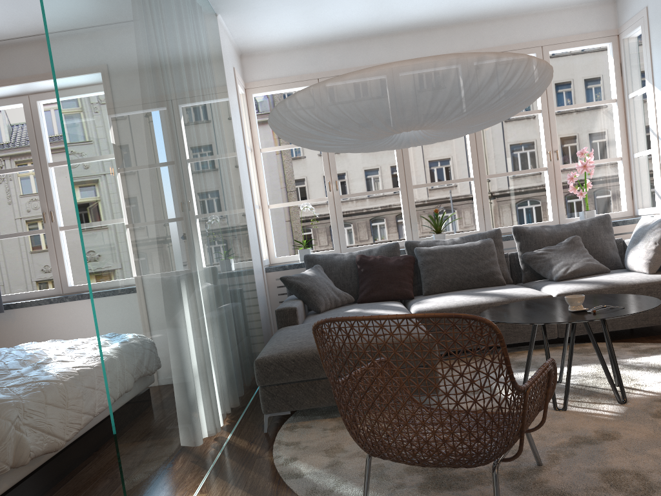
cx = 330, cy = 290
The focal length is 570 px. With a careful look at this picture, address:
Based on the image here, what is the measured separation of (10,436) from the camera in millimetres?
2182

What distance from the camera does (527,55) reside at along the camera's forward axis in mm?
2445

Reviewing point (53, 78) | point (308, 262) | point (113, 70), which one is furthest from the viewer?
point (308, 262)

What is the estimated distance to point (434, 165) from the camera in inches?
2264

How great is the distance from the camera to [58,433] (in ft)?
8.06

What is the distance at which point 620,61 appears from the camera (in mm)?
5227

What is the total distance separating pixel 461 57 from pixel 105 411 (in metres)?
2.57

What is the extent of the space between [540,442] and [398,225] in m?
57.9

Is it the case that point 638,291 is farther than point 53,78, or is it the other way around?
point 638,291

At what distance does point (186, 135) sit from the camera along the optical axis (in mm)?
2979

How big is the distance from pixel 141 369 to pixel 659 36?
4810 mm

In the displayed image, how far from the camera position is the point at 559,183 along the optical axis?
5323mm

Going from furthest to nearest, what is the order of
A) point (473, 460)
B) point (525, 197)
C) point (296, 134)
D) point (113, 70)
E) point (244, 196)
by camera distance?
point (525, 197)
point (244, 196)
point (296, 134)
point (113, 70)
point (473, 460)

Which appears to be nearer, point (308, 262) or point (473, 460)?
point (473, 460)

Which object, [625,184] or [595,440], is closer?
[595,440]

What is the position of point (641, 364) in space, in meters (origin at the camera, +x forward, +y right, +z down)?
(3.33, 1.82, 0.43)

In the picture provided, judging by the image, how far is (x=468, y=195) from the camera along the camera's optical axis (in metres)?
56.4

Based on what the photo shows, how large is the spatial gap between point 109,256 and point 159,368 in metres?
0.51

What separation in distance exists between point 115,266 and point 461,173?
5754cm

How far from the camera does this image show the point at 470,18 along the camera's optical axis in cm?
516

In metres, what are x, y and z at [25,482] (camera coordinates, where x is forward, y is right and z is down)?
(2.45, -1.31, 0.82)

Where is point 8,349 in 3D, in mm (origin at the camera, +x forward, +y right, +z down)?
(3688, -2079, 375)

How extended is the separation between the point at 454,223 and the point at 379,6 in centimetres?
5418
